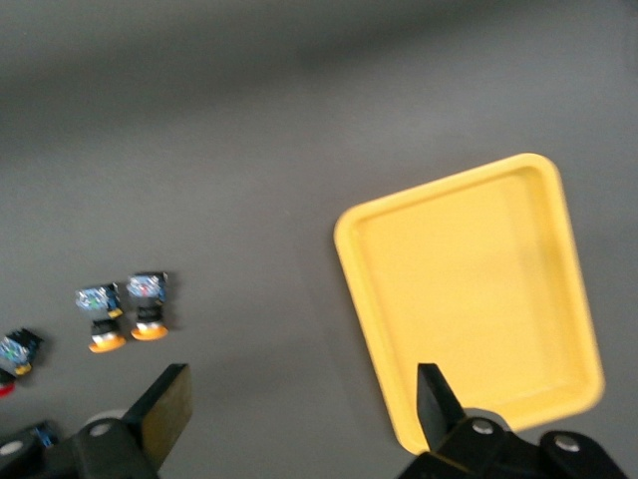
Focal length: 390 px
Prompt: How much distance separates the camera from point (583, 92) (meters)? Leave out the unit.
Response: 0.452

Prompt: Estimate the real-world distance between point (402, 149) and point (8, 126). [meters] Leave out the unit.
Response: 0.471

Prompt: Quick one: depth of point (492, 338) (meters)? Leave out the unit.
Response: 0.496

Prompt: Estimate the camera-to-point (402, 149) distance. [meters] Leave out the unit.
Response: 0.460

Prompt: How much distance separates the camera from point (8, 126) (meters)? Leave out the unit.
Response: 0.456

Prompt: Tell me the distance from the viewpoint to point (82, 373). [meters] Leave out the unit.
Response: 0.503

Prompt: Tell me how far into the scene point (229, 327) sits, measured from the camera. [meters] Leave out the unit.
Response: 0.494

